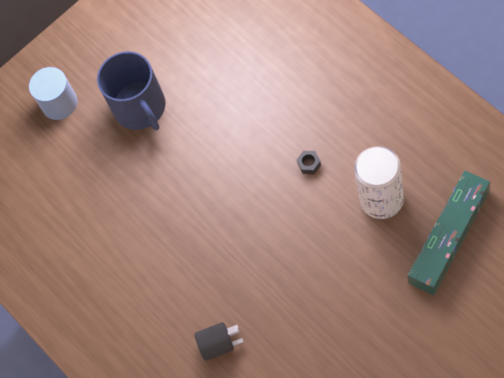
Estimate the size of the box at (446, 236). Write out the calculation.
Actual size ~ 19.0 cm
Endpoints: (419, 288), (478, 176)
Size in pixels = sqrt((478 - 419)**2 + (288 - 176)**2) = 127 px
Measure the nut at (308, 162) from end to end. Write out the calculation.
Actual size ~ 3.9 cm
Endpoints: (303, 151), (314, 173)
Size in pixels = sqrt((314 - 303)**2 + (173 - 151)**2) = 25 px
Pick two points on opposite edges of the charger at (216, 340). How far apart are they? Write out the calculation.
Actual size ~ 6.3 cm
Endpoints: (199, 347), (238, 332)
Size in pixels = sqrt((238 - 199)**2 + (347 - 332)**2) = 42 px
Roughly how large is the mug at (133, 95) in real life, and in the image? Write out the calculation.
Actual size ~ 12.9 cm
Endpoints: (113, 54), (149, 126)
Size in pixels = sqrt((149 - 113)**2 + (126 - 54)**2) = 80 px
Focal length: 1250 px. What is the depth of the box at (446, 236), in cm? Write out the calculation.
Distance from the camera = focal length * actual size / size in pixels = 1250 * 19.0 / 127 = 187.0 cm
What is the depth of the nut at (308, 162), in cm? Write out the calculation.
Distance from the camera = focal length * actual size / size in pixels = 1250 * 3.9 / 25 = 195.0 cm
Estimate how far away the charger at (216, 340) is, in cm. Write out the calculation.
Distance from the camera = focal length * actual size / size in pixels = 1250 * 6.3 / 42 = 187.5 cm
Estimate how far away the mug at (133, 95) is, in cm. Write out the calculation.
Distance from the camera = focal length * actual size / size in pixels = 1250 * 12.9 / 80 = 201.6 cm
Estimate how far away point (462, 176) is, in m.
1.848
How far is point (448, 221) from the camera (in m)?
1.823
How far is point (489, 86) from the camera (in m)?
2.850
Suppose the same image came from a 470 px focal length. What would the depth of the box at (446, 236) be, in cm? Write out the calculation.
Distance from the camera = focal length * actual size / size in pixels = 470 * 19.0 / 127 = 70.3 cm
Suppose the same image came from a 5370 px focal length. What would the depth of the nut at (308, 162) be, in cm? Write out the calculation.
Distance from the camera = focal length * actual size / size in pixels = 5370 * 3.9 / 25 = 837.7 cm
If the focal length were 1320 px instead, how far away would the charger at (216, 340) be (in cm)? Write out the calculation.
Distance from the camera = focal length * actual size / size in pixels = 1320 * 6.3 / 42 = 198.0 cm
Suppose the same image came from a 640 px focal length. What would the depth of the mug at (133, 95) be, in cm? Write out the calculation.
Distance from the camera = focal length * actual size / size in pixels = 640 * 12.9 / 80 = 103.2 cm
